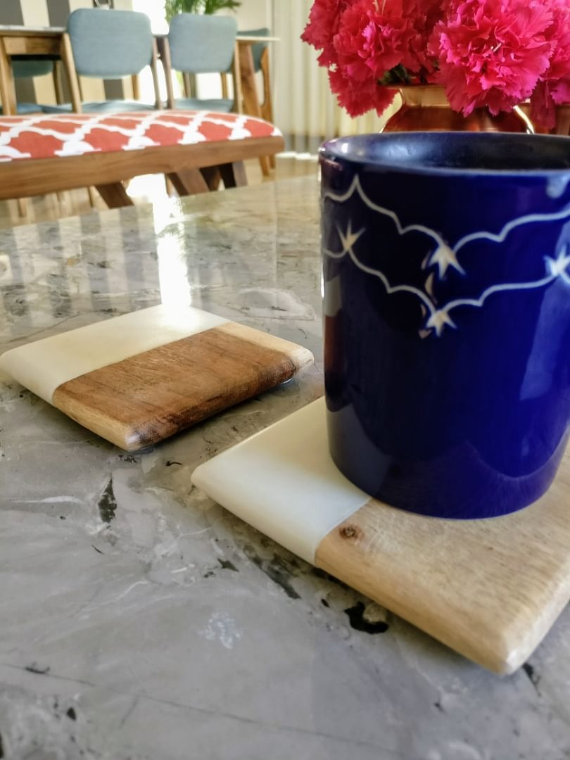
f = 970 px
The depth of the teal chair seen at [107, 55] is 4.44 m.
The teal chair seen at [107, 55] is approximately 0.48 m in width.
